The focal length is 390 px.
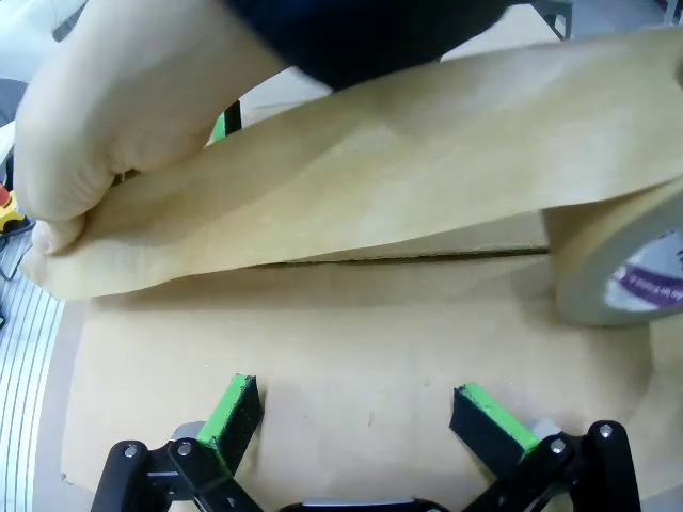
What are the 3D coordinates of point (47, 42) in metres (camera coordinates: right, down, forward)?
(-0.420, -0.316, 0.367)

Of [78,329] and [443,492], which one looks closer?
[443,492]

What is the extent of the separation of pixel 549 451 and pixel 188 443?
4.23 inches

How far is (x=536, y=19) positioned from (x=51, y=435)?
0.799 meters

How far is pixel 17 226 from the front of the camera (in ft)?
1.913

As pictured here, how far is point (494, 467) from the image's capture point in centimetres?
11.0

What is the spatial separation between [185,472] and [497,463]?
97mm

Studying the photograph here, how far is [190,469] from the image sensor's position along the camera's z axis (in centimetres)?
9.5

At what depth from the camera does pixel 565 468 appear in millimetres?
87

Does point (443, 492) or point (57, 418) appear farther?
point (57, 418)

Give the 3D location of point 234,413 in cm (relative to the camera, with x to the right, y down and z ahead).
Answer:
(-3.7, 5.2, 12.4)

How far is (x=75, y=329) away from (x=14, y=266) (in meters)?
0.452

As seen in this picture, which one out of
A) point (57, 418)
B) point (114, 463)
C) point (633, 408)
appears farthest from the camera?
point (57, 418)

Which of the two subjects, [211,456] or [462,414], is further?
[462,414]

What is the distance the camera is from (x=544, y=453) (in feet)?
0.297

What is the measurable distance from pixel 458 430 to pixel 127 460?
114mm

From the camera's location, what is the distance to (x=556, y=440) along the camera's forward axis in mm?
93

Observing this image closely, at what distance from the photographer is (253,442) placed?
0.141 metres

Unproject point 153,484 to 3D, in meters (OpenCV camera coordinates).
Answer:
(-0.058, 0.067, 0.095)

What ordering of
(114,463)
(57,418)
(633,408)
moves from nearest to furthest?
1. (114,463)
2. (633,408)
3. (57,418)

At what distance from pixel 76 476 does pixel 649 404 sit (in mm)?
266

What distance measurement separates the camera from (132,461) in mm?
93

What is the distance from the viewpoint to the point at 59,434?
25.5cm
